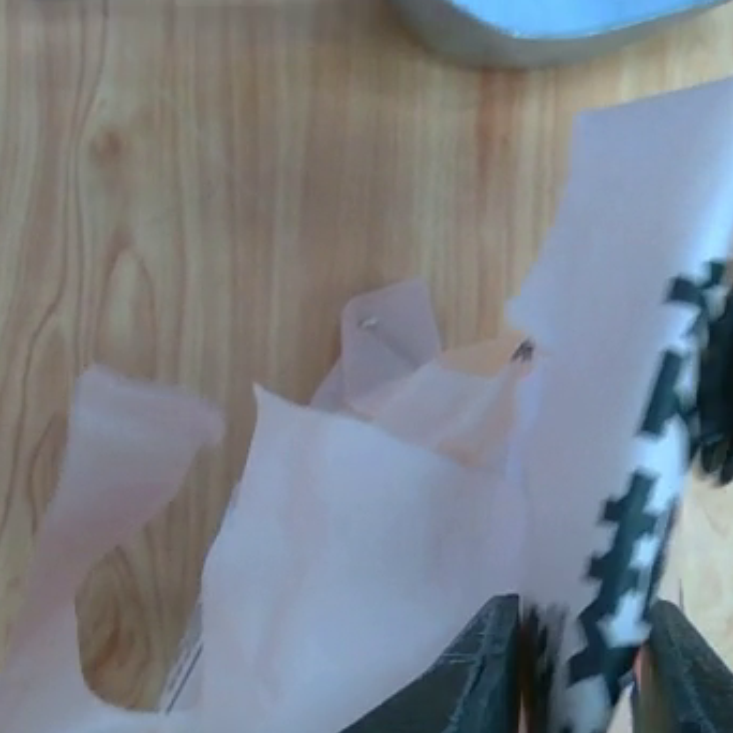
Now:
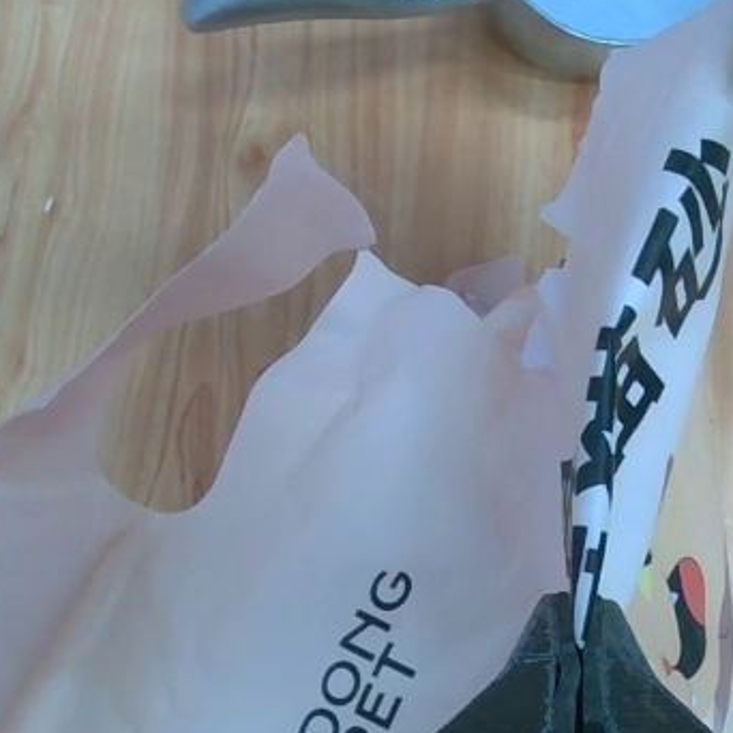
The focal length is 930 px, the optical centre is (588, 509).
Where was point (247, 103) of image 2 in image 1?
[99, 82]
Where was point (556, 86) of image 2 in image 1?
[458, 74]
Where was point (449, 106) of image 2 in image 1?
[338, 93]
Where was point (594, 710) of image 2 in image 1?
on the gripper
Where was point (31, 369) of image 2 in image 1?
out of view
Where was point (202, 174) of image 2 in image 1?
[46, 166]
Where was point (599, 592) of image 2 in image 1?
moved
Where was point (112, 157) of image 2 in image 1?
out of view
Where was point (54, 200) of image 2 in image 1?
out of view
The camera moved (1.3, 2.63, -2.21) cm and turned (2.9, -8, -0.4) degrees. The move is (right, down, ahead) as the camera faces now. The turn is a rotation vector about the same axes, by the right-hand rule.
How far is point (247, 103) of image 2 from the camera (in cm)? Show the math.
Match in image 1: (99, 82)
Lens distortion: too large to triangulate
Estimated depth ~ 31.0 cm
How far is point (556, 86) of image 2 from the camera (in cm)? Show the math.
Match in image 1: (458, 74)
Lens distortion: small
Without the rotation = (458, 74) rotated by (-2.9, 8, 0.4) degrees = (593, 133)
Parallax in y = 133 - 86 = 47 px
Pixels from centre = 133 - 509 = -376 px
Depth = (focal length * move down - pixels from centre * move ahead) / parallax = (930 * 2.63 - (-376) * (-2.21)) / 47 = (2445.9 - 830.96) / 47 = 1614.94 / 47 = 34.4 cm
